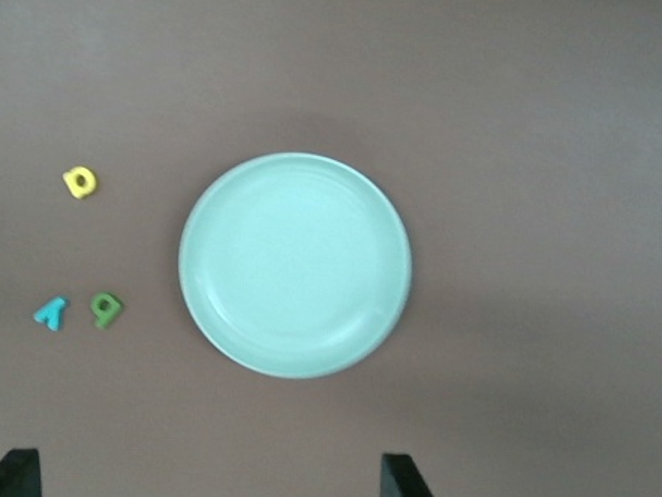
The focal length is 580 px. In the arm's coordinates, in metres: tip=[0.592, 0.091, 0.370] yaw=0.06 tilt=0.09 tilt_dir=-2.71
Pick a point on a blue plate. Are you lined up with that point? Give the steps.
Blue plate: at (295, 246)
Going straight down, the gripper lands at: (273, 260)
Error right in the picture: about 0.020 m
Error up in the picture: about 0.014 m
Picture right, in the arm's axes = (cos(yaw), sin(yaw)) = (cos(0.06), sin(0.06)) = (0.998, 0.060)
Picture up, in the arm's axes = (-sin(yaw), cos(yaw)) = (-0.060, 0.998)
Move = error right * picture right + error up * picture up = 0.020 * (0.998, 0.060) + 0.014 * (-0.060, 0.998) = (0.019, 0.015) m
Goal = tip + move = (0.592, 0.091) + (0.019, 0.015) = (0.611, 0.106) m
Length of the move = sqrt(0.019^2 + 0.015^2) = 0.024 m
Lined up (within 0.02 m)? 0.024 >= 0.02, so no
